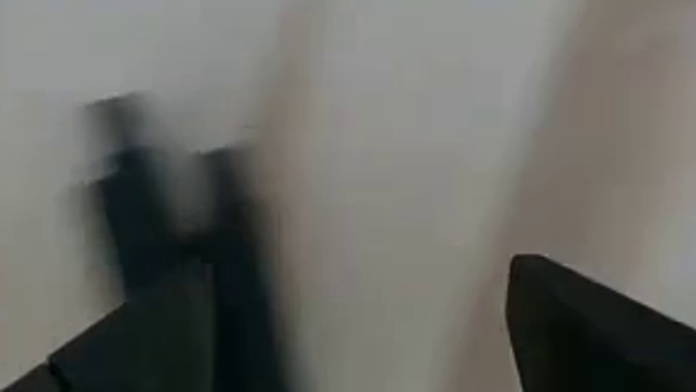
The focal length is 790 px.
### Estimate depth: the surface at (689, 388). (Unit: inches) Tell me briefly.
Measured from the camera, the surface at (689, 388) is 3 in away.

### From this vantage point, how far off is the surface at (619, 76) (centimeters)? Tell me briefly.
The distance from the camera to the surface at (619, 76) is 14 cm.

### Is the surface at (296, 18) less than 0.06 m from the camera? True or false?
False

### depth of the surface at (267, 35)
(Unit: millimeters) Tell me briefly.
The range from the camera to the surface at (267, 35) is 132 mm.

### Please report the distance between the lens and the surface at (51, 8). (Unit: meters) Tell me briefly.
The estimated depth of the surface at (51, 8) from the camera is 0.13 m.

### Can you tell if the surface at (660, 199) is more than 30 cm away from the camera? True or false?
False

